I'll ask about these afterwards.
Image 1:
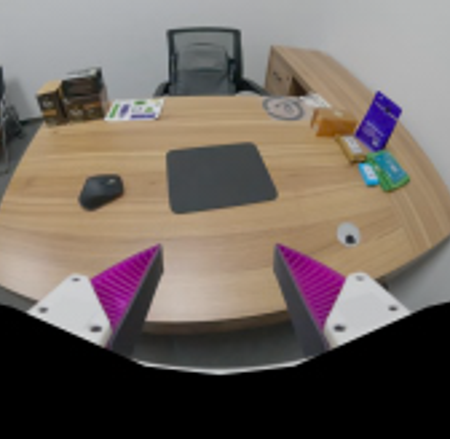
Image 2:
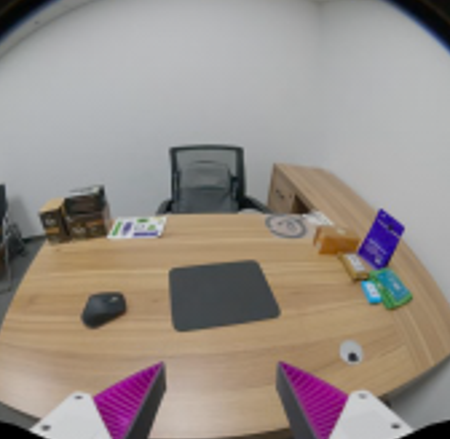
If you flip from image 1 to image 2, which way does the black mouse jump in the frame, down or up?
down

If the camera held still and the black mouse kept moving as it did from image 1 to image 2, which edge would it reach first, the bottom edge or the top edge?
the bottom edge

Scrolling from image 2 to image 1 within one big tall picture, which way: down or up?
down

